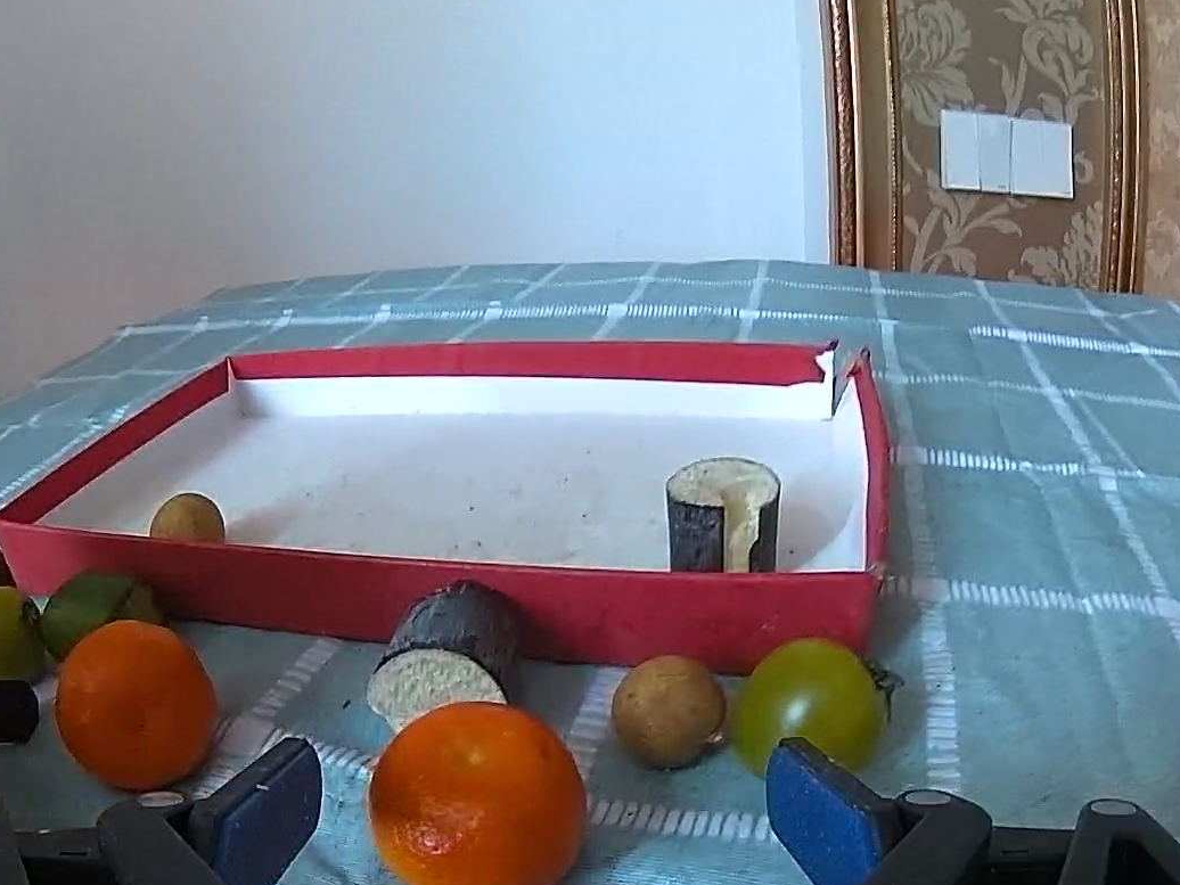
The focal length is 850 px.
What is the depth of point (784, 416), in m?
0.368
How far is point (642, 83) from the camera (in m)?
0.841
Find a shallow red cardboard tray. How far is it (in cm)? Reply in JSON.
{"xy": [582, 614], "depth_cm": 22.6}
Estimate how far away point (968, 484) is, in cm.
30.9
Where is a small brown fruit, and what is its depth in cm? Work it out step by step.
Location: (670, 702)
Edges: (629, 750), (709, 670)
Span in pixels = sqrt((709 - 629)^2 + (750 - 670)^2) = 113 px
True span ≈ 2.6 cm
Distance from the camera = focal length * true span / span in pixels = 850 * 2.6 / 113 = 19.6 cm
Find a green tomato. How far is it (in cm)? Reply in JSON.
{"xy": [816, 691], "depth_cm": 17.7}
